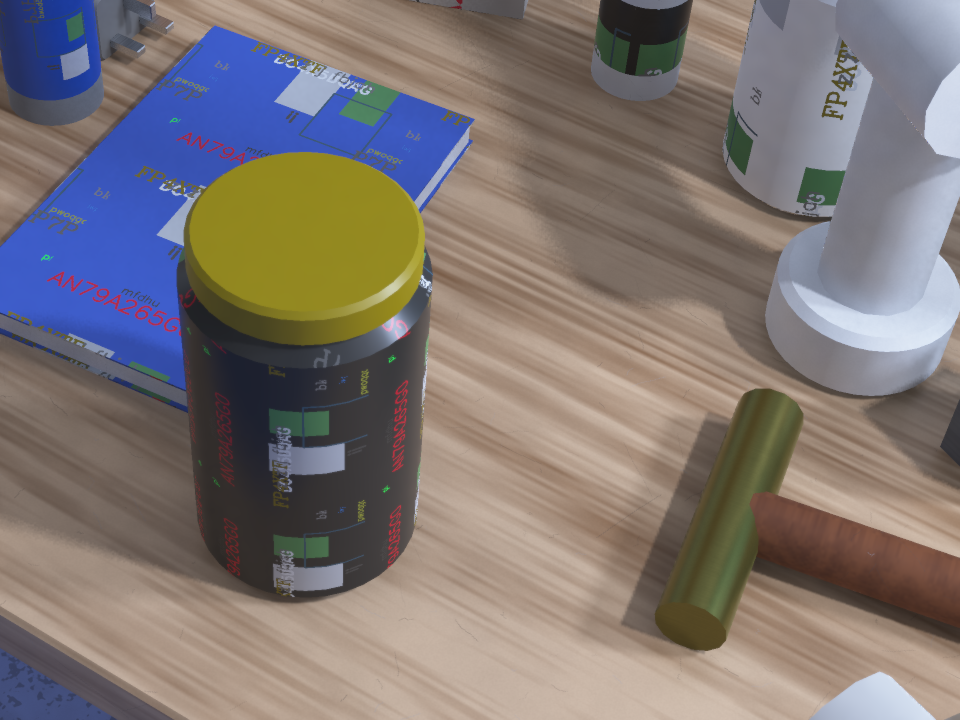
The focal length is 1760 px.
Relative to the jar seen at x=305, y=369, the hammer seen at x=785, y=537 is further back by one hundred five millimetres.
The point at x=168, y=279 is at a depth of seven hundred twenty-seven millimetres.
